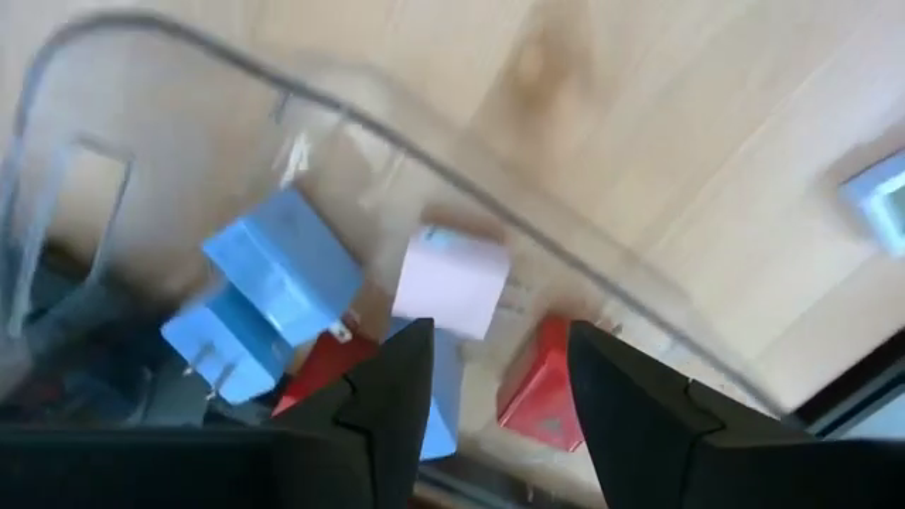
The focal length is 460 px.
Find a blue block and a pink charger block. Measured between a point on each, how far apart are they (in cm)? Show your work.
Blue block: at (277, 253), depth ≈ 17.7 cm
Pink charger block: at (457, 263), depth ≈ 19.2 cm
Offset in the image plane ≈ 7.0 cm
Depth offset = 19.2 - 17.7 = 1.5 cm
Straight-line distance = sqrt(offset in the image plane^2 + depth offset^2) = sqrt(7.0^2 + 1.5^2) = 7.2 cm
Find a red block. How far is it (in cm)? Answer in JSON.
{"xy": [535, 405], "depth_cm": 22.2}
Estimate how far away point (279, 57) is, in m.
0.187
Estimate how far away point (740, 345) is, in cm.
23.4
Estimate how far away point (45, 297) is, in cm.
22.3
